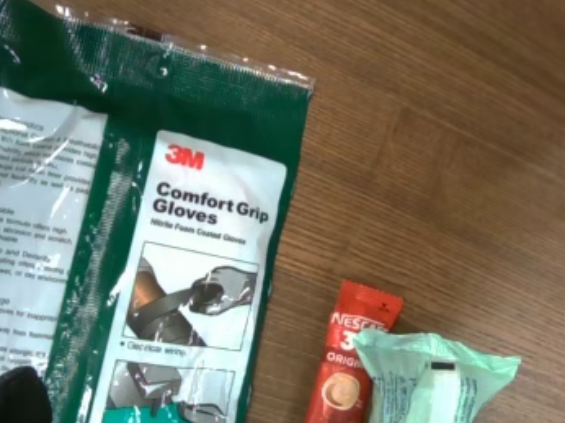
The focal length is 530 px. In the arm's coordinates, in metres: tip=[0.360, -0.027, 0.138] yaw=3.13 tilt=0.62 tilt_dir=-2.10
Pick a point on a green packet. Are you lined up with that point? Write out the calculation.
Green packet: pixel (116, 177)
Where the gripper would land if lowered straight down: (215, 311)
Offset right in the image ≈ -0.041 m
Offset up in the image ≈ 0.055 m
Image right, in the arm's axes = (cos(yaw), sin(yaw)) = (cos(3.13), sin(3.13)) = (-1.000, 0.012)
Image up, in the arm's axes = (-sin(yaw), cos(yaw)) = (-0.012, -1.000)
Move = offset right × image right + offset up × image up = -0.041 × (-1.000, 0.012) + 0.055 × (-0.012, -1.000) = (0.040, -0.055) m
New position = tip + move = (0.360, -0.027) + (0.040, -0.055) = (0.400, -0.082) m
Length of the move = √(0.040² + (-0.055)²) = 0.068 m
Lined up (within 0.02 m)? 0.068 ≥ 0.02, so no
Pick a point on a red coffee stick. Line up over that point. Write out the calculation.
Red coffee stick: pixel (366, 307)
Where the gripper would land if lowered straight down: (215, 311)
Offset right in the image ≈ 0.071 m
Offset up in the image ≈ 0.000 m
Image right, in the arm's axes = (cos(yaw), sin(yaw)) = (cos(3.13), sin(3.13)) = (-1.000, 0.012)
Image up, in the arm's axes = (-sin(yaw), cos(yaw)) = (-0.012, -1.000)
Move = offset right × image right + offset up × image up = 0.071 × (-1.000, 0.012) + 0.000 × (-0.012, -1.000) = (-0.071, 0.001) m
New position = tip + move = (0.360, -0.027) + (-0.071, 0.001) = (0.289, -0.026) m
Length of the move = √((-0.071)² + 0.001²) = 0.071 m
Lined up already (within 0.02 m)? 0.071 ≥ 0.02, so no
